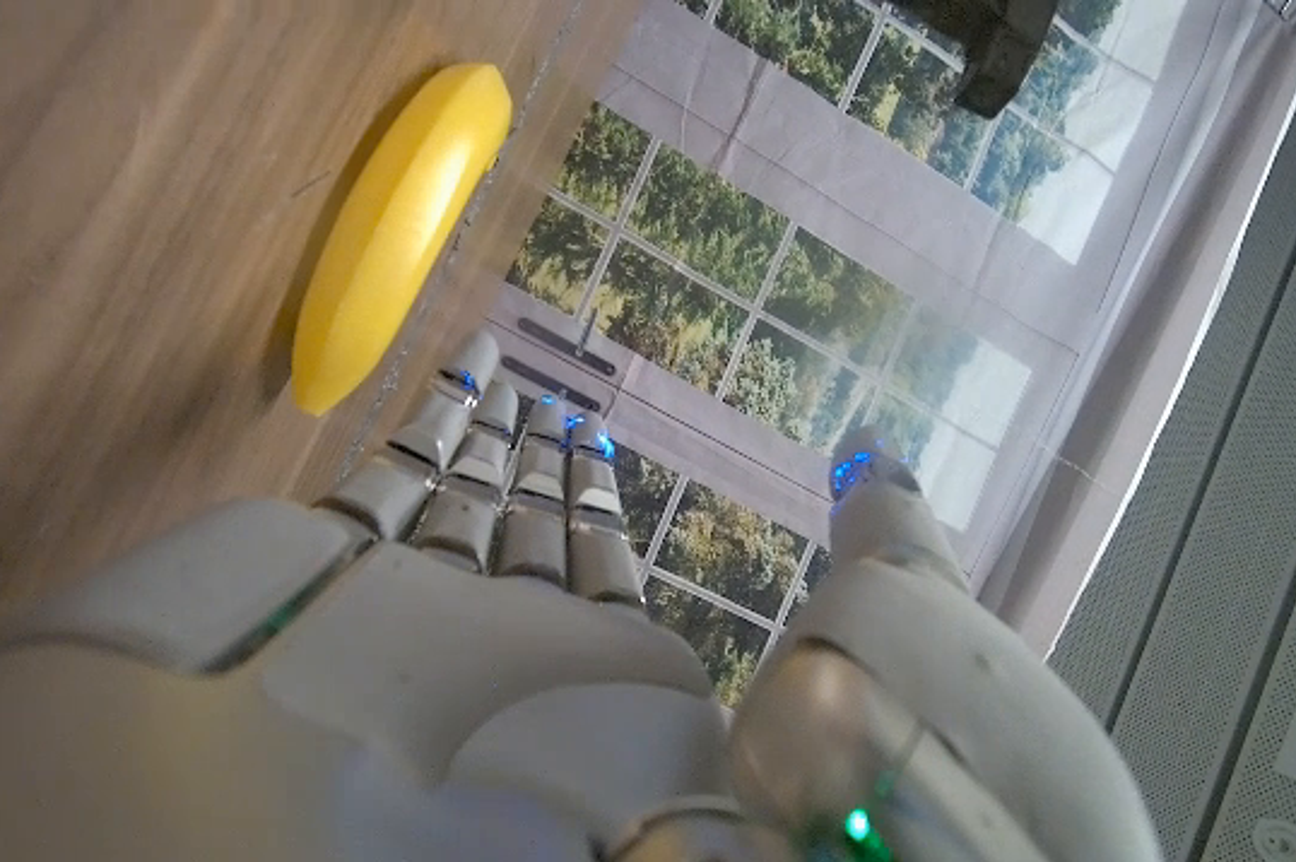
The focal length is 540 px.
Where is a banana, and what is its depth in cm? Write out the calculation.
Position in the image: (434, 155)
Endpoints: (294, 402), (483, 66)
Apparent size = √((483 − 294)² + (402 − 66)²) = 386 px
True size ≈ 14.4 cm
Distance = focal length × true size ÷ apparent size = 540 × 14.4 ÷ 386 = 20.1 cm
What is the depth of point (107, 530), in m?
0.156
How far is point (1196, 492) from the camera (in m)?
1.171
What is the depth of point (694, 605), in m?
0.684
